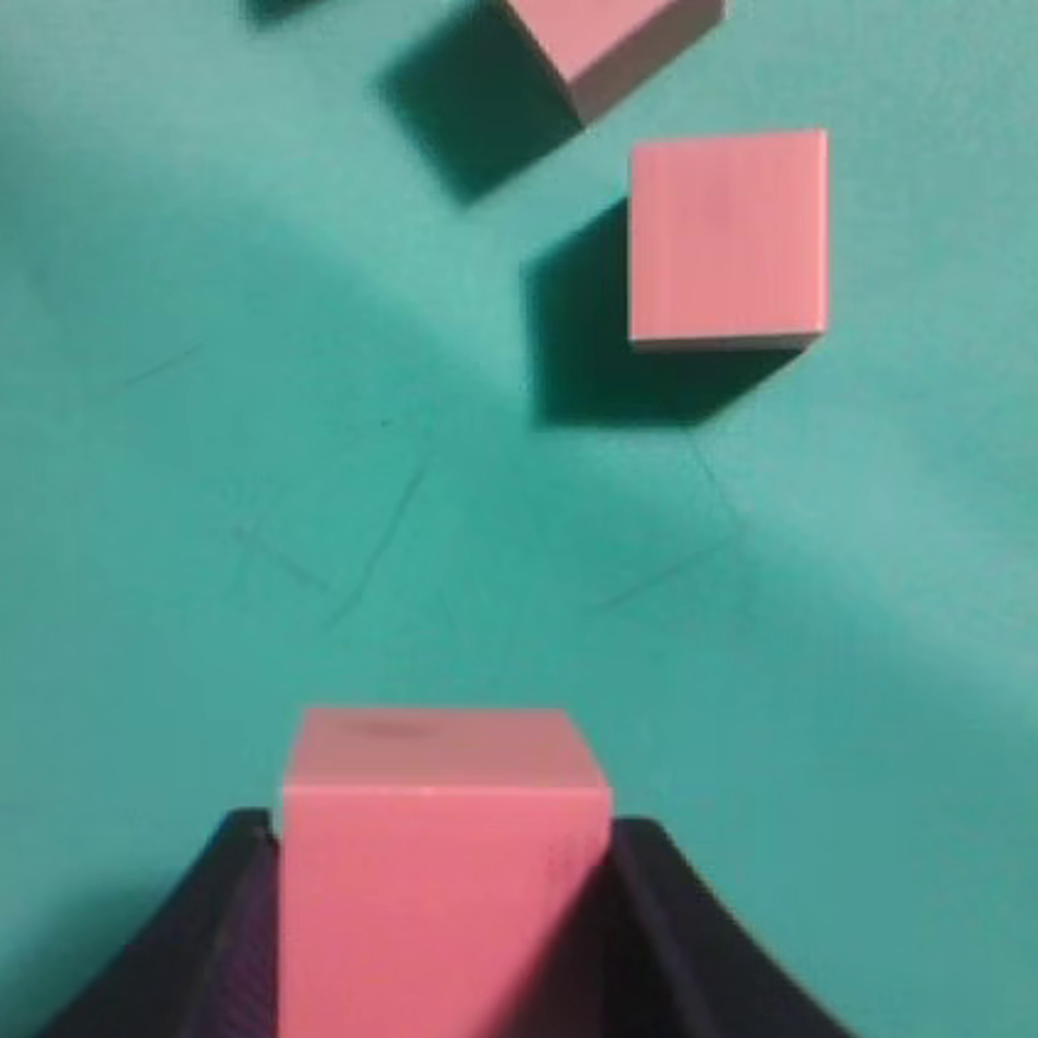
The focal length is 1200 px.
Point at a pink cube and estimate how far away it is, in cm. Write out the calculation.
Location: (443, 830)
Edges: (280, 901), (595, 904)
Apparent size = sqrt((595 - 280)^2 + (904 - 901)^2) = 315 px
Real size ≈ 2.8 cm
Distance from the camera = focal length * real size / apparent size = 1200 * 2.8 / 315 = 10.7 cm
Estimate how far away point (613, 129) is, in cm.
21.0
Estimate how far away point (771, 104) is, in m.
0.205
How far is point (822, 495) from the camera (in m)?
0.208
